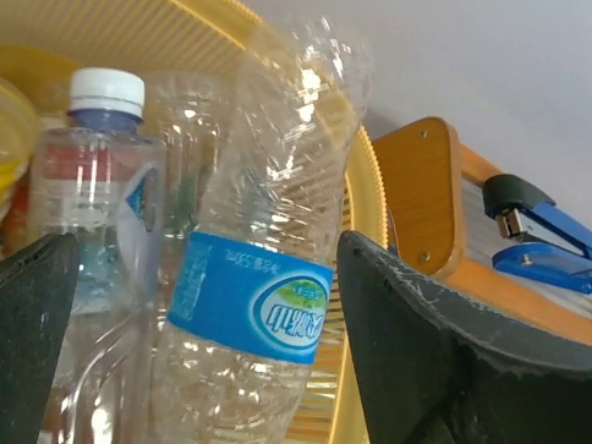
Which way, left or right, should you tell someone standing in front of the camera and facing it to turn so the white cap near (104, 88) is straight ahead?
Right.

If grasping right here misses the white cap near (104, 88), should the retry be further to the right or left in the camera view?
Left.

